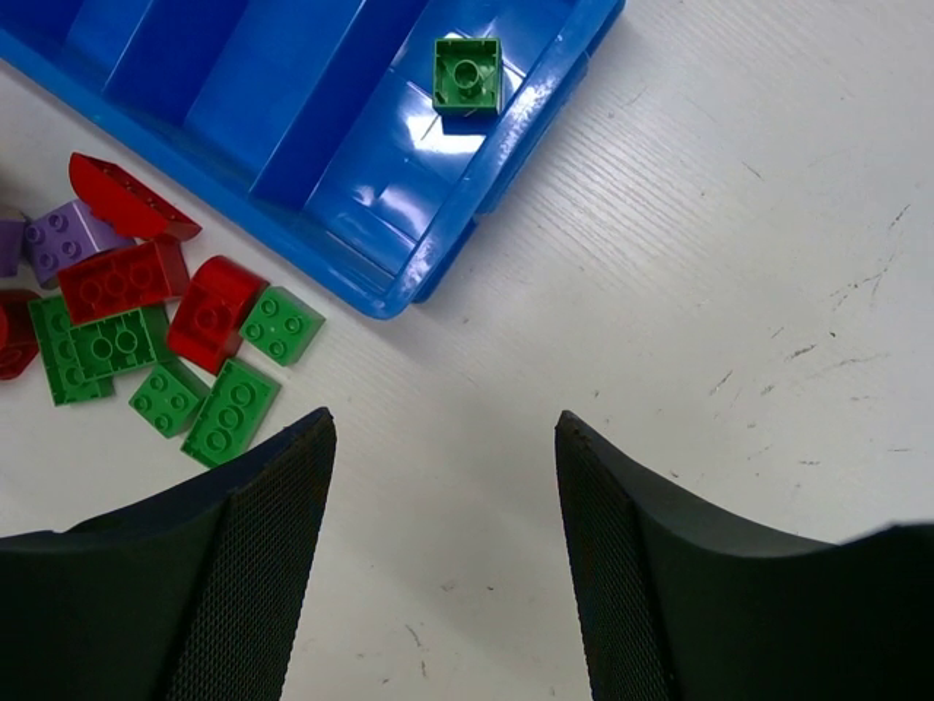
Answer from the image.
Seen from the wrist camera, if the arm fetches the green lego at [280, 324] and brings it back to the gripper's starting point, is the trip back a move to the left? no
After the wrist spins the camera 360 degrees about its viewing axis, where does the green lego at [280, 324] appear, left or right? left
